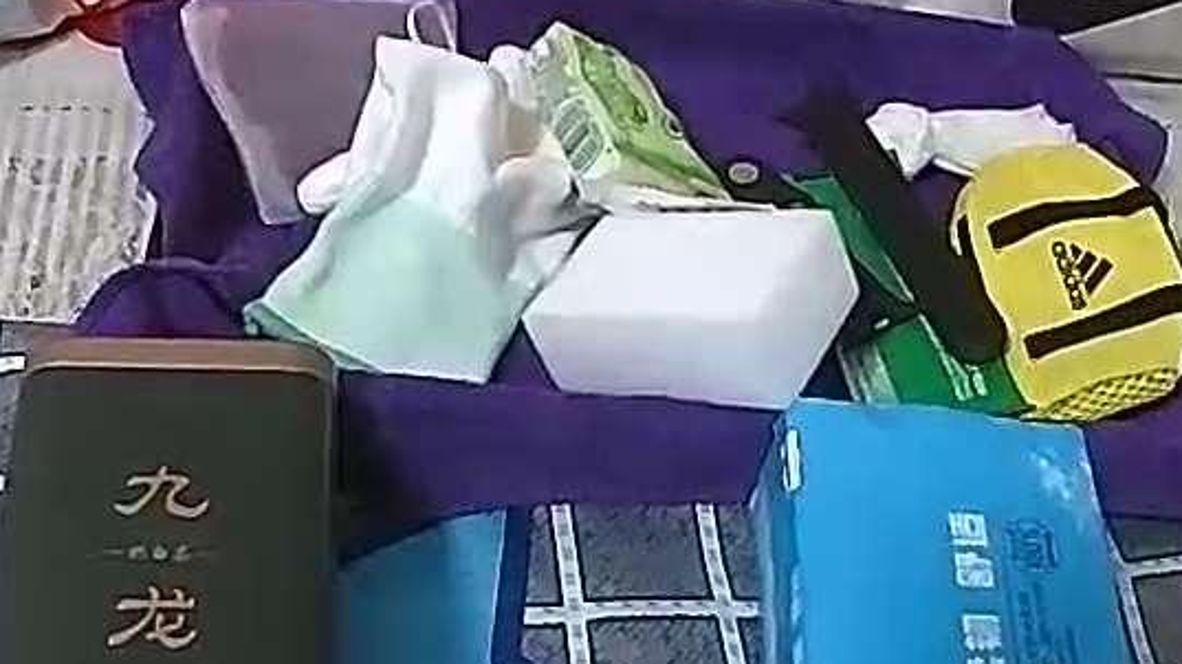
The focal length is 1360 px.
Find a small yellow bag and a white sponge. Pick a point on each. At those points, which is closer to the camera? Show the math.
Small yellow bag: at (1075, 286), depth ~ 40.4 cm
White sponge: at (690, 308), depth ~ 35.2 cm
Depths: 35.2 < 40.4
Closer: white sponge
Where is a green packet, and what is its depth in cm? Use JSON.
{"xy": [624, 111], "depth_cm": 42.0}
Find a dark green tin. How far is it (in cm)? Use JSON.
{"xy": [166, 605], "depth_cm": 28.4}
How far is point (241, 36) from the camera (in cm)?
44.9
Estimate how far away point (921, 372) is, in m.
0.400
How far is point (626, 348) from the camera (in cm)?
36.5
